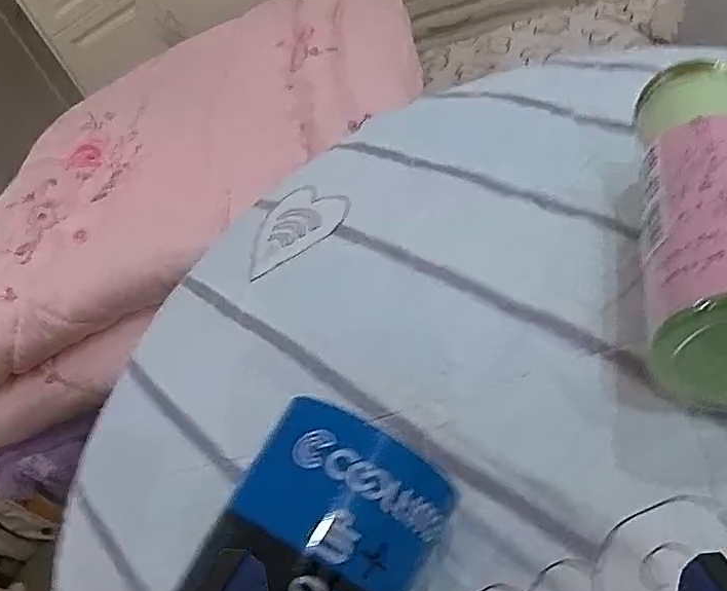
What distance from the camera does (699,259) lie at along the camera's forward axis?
0.538 ft

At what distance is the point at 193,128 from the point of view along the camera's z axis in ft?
3.287

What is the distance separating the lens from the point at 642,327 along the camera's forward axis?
0.224m

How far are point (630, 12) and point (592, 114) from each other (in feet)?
3.846

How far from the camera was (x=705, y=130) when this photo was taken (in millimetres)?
194

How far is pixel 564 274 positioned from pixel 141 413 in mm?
220

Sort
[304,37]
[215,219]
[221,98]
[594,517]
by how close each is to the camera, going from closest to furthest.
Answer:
[594,517] → [215,219] → [221,98] → [304,37]

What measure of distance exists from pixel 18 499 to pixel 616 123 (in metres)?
1.205

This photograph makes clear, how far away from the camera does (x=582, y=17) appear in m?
1.312

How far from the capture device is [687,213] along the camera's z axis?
17.8cm

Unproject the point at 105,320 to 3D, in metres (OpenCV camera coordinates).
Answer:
(-0.350, 0.023, 0.807)

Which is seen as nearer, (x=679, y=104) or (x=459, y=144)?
(x=679, y=104)

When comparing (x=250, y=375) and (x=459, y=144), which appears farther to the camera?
(x=459, y=144)

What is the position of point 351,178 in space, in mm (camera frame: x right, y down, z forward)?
(-8, -69, 370)

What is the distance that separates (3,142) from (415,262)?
10.356 ft

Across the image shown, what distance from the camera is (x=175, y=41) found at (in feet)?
6.085

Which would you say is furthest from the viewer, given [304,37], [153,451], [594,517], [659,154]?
[304,37]

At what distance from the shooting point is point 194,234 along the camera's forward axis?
2.548 feet

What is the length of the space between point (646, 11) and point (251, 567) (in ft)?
4.818

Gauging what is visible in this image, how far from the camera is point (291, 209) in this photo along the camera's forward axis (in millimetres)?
374

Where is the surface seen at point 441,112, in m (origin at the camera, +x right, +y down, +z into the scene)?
(0.045, -0.114, 0.381)

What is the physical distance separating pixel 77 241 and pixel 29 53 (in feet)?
9.611
